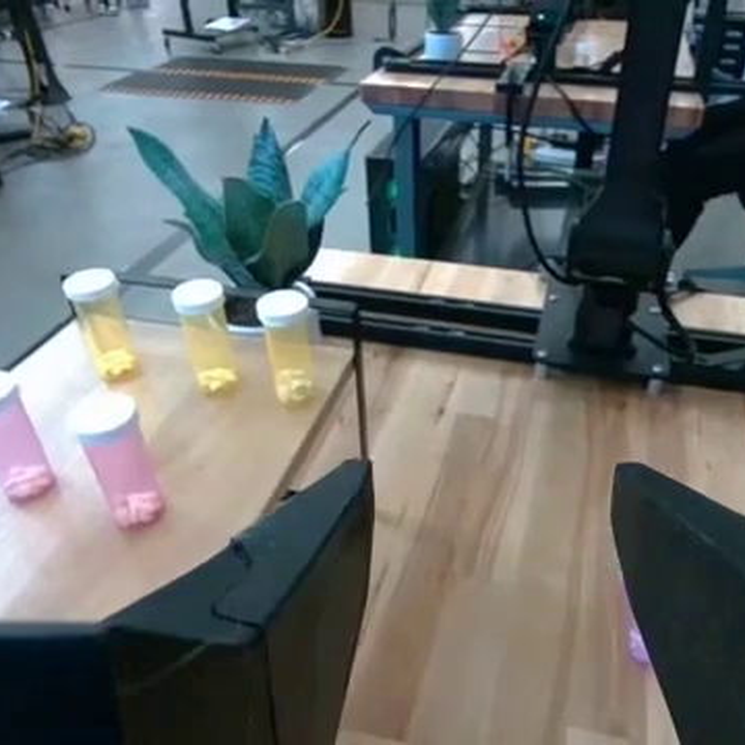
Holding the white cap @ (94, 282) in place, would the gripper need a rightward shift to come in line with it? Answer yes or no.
No.
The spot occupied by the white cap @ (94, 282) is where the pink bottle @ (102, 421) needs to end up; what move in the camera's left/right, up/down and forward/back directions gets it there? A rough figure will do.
0.05 m to the left, 0.07 m up, 0.10 m forward.
